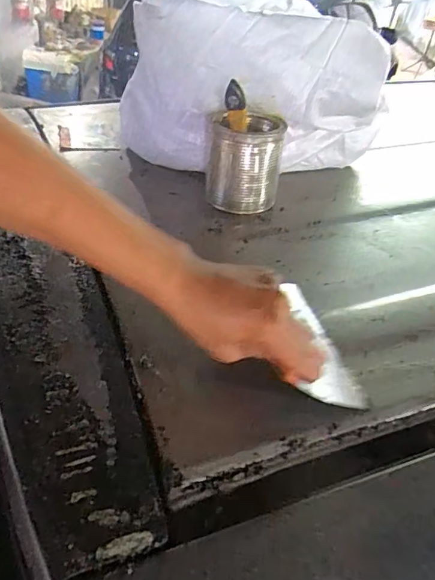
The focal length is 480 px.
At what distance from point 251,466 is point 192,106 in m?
0.473

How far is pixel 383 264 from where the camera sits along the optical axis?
22.78 inches

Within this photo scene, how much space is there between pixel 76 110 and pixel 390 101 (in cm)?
94.0

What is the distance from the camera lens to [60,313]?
46.1 centimetres

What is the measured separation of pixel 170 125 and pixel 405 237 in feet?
1.148

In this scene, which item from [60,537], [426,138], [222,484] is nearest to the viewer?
[60,537]

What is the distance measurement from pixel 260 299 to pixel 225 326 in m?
0.033

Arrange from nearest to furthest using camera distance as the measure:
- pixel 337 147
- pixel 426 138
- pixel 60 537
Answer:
pixel 60 537 → pixel 337 147 → pixel 426 138

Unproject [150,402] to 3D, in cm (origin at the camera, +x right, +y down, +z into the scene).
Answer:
(-5.6, 9.2, 40.3)

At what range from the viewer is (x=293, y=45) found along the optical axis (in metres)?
0.572

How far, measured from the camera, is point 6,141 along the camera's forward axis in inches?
12.21

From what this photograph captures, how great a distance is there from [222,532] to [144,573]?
5.8cm

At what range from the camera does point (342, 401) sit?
421 millimetres

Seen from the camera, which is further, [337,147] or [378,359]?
[337,147]

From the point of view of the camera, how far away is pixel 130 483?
0.352m

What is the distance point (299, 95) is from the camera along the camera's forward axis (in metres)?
0.598

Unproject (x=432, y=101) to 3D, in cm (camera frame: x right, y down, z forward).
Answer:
(64.9, -57.4, 146.3)

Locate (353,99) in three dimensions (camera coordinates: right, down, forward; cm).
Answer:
(16.9, -24.0, 59.7)

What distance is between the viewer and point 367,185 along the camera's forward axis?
58.32 inches

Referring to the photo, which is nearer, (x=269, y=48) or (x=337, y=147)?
(x=269, y=48)

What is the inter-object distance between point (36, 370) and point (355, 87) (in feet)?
1.609

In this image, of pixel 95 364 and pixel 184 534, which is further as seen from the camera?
pixel 95 364

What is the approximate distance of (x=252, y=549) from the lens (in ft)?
1.107
